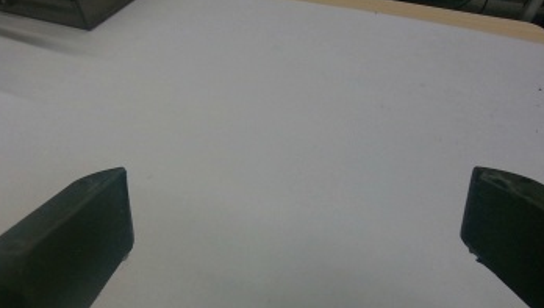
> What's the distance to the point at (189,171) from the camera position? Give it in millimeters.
I'd say 238 mm.
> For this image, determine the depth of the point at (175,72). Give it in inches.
I'd estimate 12.5 in.
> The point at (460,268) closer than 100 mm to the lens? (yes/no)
No
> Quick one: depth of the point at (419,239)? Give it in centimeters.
The point at (419,239) sits about 20.5 cm away.
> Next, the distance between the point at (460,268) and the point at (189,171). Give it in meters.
Straight line: 0.179 m.
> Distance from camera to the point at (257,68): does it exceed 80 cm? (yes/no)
No
